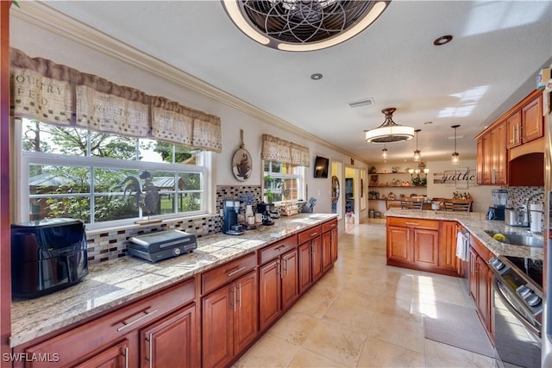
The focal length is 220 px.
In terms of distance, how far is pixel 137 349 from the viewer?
3.62 ft

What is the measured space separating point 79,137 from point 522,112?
3.76m

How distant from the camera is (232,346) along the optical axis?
65.4 inches

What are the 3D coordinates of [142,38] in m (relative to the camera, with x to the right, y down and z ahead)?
(-0.91, -1.00, 1.53)

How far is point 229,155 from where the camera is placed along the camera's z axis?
2629 mm

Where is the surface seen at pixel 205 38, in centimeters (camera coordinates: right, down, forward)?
(-48, -100, 154)

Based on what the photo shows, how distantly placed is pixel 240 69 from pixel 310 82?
689 mm

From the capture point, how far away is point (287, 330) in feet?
6.99

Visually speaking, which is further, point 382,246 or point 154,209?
point 382,246

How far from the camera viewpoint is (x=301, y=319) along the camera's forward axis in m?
2.30

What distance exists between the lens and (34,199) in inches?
52.5

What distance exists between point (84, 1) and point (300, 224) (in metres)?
2.61

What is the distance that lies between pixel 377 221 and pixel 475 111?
617cm

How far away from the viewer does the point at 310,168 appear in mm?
4594

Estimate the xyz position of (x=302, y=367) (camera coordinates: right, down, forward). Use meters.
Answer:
(0.20, 1.39, 1.70)

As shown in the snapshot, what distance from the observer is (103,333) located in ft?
3.22

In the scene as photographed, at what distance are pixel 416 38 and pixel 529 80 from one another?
62.3 inches

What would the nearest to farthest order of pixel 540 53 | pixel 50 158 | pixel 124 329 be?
1. pixel 124 329
2. pixel 50 158
3. pixel 540 53

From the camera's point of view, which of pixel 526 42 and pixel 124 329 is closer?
pixel 124 329

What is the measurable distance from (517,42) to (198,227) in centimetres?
288

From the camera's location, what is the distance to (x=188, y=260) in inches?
59.6

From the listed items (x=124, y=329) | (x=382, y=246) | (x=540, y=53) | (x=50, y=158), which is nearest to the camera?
(x=124, y=329)

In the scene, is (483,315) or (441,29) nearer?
(441,29)
